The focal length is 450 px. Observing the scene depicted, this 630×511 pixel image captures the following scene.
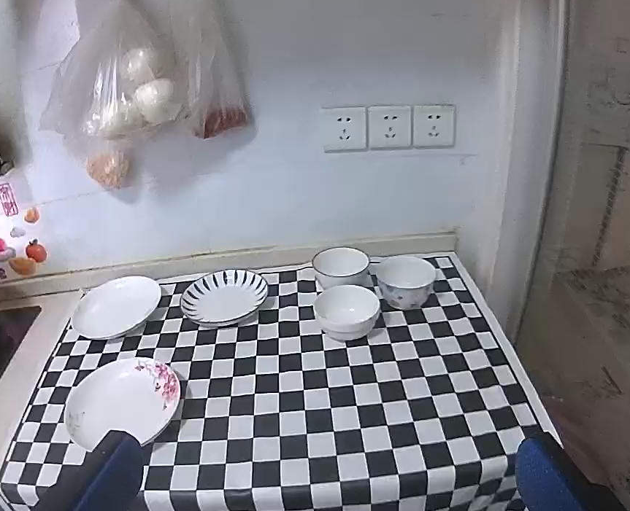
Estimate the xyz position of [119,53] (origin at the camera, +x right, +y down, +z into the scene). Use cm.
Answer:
(-29.9, -31.7, 59.8)

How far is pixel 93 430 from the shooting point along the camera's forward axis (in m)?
0.56

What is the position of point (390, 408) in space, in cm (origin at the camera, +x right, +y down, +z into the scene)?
(10.2, 20.6, 57.9)

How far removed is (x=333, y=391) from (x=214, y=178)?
1.432 feet

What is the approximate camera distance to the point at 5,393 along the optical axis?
62.9 centimetres

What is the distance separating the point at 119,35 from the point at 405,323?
0.66 metres

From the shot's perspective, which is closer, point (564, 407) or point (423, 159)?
point (564, 407)

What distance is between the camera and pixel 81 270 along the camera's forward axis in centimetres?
88.6

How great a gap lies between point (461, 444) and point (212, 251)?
0.59 m

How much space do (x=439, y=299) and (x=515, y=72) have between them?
0.41 metres

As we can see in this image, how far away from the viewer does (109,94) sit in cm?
60.6

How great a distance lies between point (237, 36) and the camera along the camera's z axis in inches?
26.57

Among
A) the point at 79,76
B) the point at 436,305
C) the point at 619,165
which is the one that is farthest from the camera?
the point at 436,305

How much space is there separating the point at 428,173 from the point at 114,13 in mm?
623

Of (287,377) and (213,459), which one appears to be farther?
(287,377)

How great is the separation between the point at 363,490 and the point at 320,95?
2.008ft

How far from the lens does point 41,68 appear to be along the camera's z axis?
659mm

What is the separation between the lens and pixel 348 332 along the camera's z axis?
686 millimetres

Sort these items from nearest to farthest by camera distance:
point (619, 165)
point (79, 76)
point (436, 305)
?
1. point (619, 165)
2. point (79, 76)
3. point (436, 305)

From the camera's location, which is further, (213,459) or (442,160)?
(442,160)

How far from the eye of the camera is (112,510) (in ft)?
0.27

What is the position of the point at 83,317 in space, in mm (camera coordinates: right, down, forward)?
(-454, 111, 796)

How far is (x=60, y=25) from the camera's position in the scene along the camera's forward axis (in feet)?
2.04
